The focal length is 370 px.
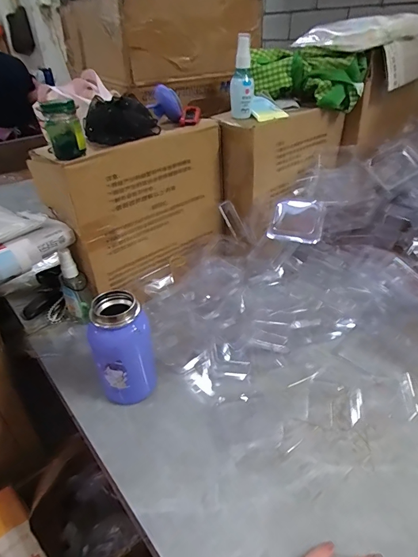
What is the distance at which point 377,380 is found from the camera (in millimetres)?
499

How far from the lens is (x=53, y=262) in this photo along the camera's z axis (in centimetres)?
73.0

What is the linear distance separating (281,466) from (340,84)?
63.7 centimetres

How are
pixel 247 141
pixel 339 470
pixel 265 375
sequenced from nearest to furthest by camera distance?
pixel 339 470 → pixel 265 375 → pixel 247 141

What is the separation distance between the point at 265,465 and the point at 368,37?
0.674 meters

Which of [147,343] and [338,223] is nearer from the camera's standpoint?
[147,343]

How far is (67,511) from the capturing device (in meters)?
0.718

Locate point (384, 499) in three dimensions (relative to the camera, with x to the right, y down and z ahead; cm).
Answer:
(17.9, 22.6, 37.4)

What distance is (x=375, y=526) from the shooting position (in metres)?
0.354

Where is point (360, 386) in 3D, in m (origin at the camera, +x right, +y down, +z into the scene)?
(0.203, 0.145, 0.492)

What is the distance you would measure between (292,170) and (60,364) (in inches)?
21.17

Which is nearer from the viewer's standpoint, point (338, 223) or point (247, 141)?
point (247, 141)

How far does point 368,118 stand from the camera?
741 millimetres

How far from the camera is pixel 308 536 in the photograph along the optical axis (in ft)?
1.140

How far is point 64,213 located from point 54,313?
0.653ft

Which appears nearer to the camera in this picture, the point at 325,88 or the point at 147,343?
the point at 147,343

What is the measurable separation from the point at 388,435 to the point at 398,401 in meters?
0.056

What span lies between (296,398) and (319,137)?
1.679 feet

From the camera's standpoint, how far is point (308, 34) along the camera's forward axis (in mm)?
673

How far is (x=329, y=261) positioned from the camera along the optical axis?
71.5 centimetres

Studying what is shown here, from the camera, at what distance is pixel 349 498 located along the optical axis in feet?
1.230

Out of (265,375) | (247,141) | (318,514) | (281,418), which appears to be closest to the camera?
(318,514)

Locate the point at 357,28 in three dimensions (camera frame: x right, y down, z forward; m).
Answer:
(0.255, -0.431, 0.630)
